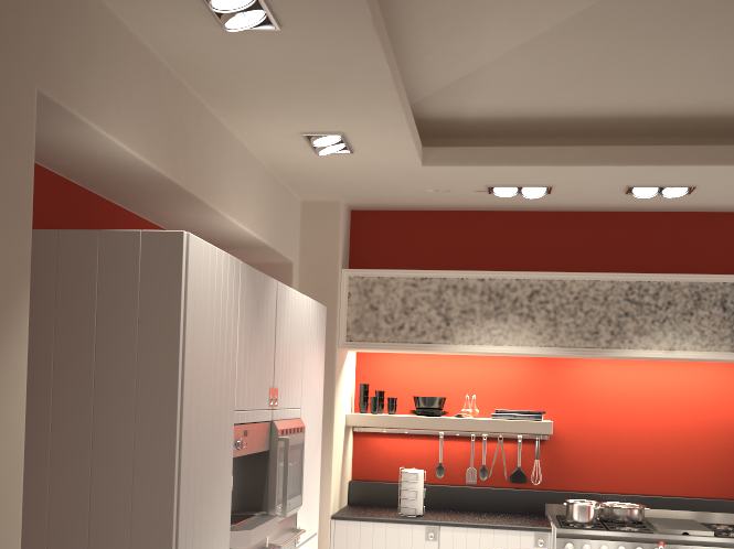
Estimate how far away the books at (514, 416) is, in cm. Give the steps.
Edges: (491, 414), (543, 416)
Actual size ~ 35.1 cm
Size in the image = sqrt((543 - 491)**2 + (416 - 414)**2) = 52 px
Focal length ~ 980 px
Depth = focal length * actual size / size in the image = 980 * 35.1 / 52 = 661.5 cm
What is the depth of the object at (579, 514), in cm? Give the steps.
Edges: (566, 512), (597, 512)
Actual size ~ 19.7 cm
Size in the image = 597 - 566 = 31 px
Depth = focal length * actual size / size in the image = 980 * 19.7 / 31 = 622.8 cm
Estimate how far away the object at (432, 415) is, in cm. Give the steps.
Edges: (414, 414), (447, 414)
Actual size ~ 22.7 cm
Size in the image = 447 - 414 = 33 px
Depth = focal length * actual size / size in the image = 980 * 22.7 / 33 = 674.1 cm
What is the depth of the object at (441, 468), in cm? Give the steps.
Edges: (474, 435), (474, 484)
Actual size ~ 34.5 cm
Size in the image = 484 - 435 = 49 px
Depth = focal length * actual size / size in the image = 980 * 34.5 / 49 = 690.0 cm
